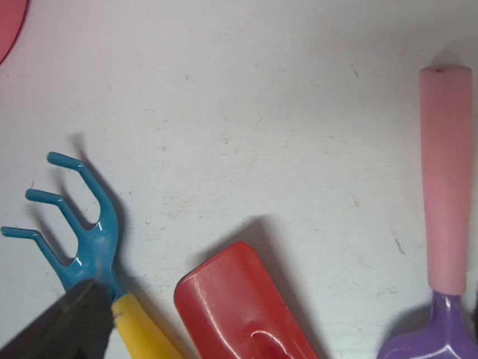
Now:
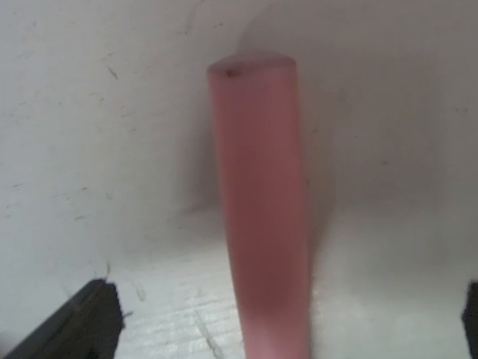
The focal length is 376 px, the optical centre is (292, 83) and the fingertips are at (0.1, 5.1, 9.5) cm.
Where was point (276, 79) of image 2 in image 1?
[463, 75]
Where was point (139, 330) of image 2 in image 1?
[353, 227]
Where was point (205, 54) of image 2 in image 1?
[412, 66]
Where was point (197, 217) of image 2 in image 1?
[398, 160]
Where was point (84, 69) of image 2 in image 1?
[340, 70]
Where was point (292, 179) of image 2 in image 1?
[467, 132]
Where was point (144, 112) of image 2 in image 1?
[372, 96]
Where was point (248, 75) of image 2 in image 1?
[447, 72]
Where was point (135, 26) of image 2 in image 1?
[372, 48]
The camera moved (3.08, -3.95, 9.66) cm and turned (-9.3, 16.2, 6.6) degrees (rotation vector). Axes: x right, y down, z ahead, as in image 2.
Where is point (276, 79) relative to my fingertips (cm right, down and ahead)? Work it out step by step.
In image 1: (463, 75)
Lens distortion: small
Corrected for the turn = (463, 75) rotated by (9.3, -16.2, -6.6) degrees = (343, 3)
Disparity in y = 3 - 79 = -76 px
Pixels from centre = 3 - 83 = -80 px
Depth = (focal length · move down - pixels from centre · move ahead) / disparity = (376 · (-3.95) - (-80) · 9.66) / (-76) = (-1485.2 - (-772.8)) / (-76) = -712.4 / (-76) = 9.4 cm
Right of the camera = (x - centre x) · depth / focal length = (276 - 292) · 9.4 / 376 = -0.4 cm
Down from the camera = (y - centre y) · depth / focal length = (79 - 83) · 9.4 / 376 = -0.1 cm
From the fingertips = (right, down, depth) - fingertips = (-0.4, -0.1, 9.4) - (0.1, 5.1, 9.5) = (-0.5, -5.2, -0.1) cm
Would the fingertips close on that exact spot? no
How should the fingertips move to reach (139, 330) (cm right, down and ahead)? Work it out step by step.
In image 1: (353, 227)
Lens distortion: small
Corrected for the turn = (353, 227) rotated by (9.3, -16.2, -6.6) degrees = (257, 158)
Disparity in y = 158 - 330 = -172 px
Pixels from centre = 158 - 83 = 75 px
Depth = (focal length · move down - pixels from centre · move ahead) / disparity = (376 · (-3.95) - 75 · 9.66) / (-172) = (-1485.2 - 724.5) / (-172) = -2209.7 / (-172) = 12.8 cm
Right of the camera ≈ -5.2 cm
Down from the camera ≈ 7.8 cm
From the fingertips = (right, down, depth) - fingertips = (-5.2, 7.8, 12.8) - (0.1, 5.1, 9.5) = (-5.3, 2.7, 3.3) cm
Would the fingertips close on that exact spot? no
